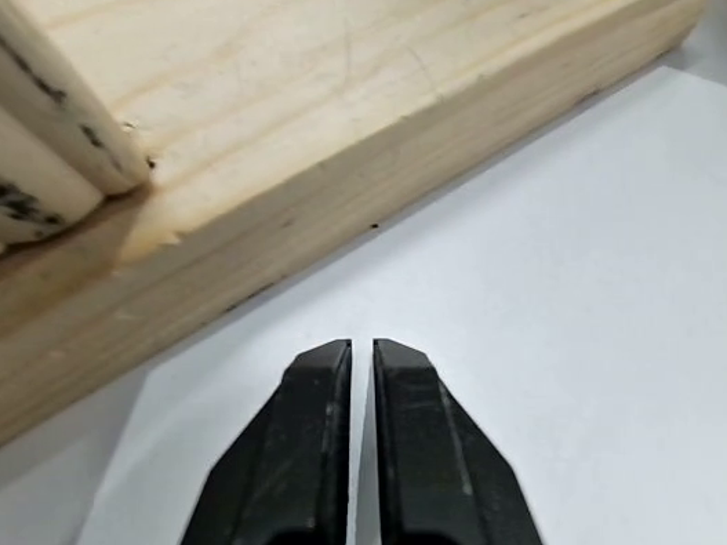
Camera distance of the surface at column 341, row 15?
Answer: Around 0.120 m
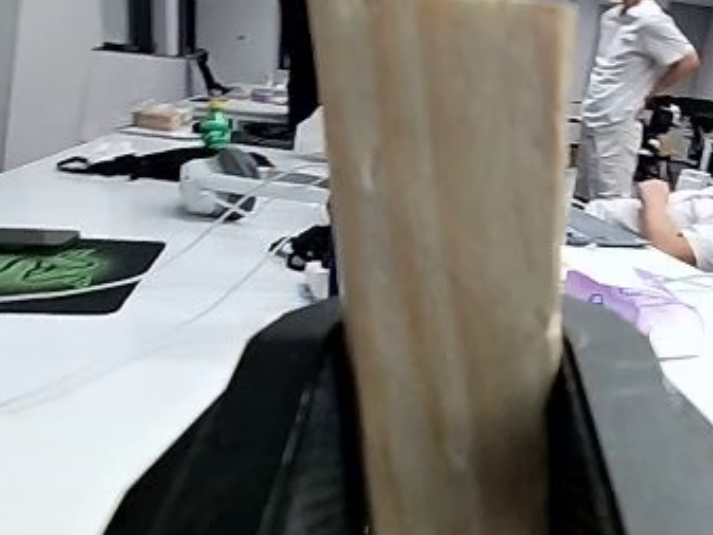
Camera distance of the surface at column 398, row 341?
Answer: Around 0.070 m
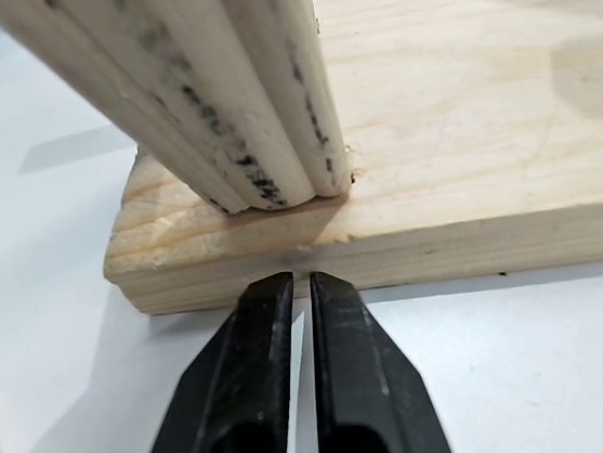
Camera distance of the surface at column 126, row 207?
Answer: Around 0.109 m
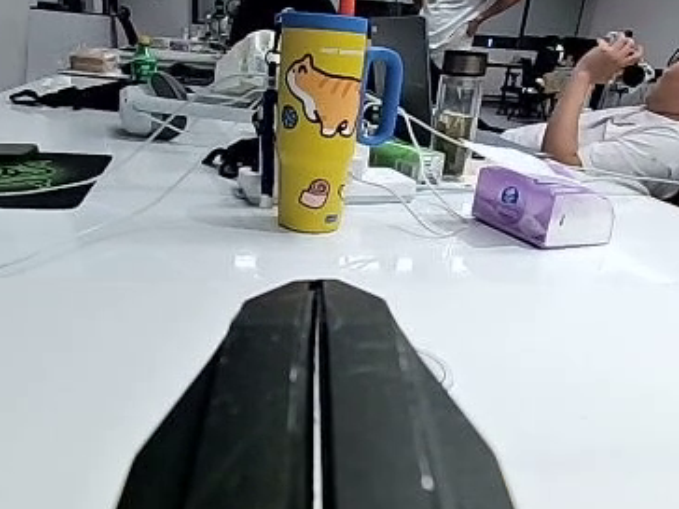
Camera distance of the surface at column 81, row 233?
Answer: Around 0.520 m
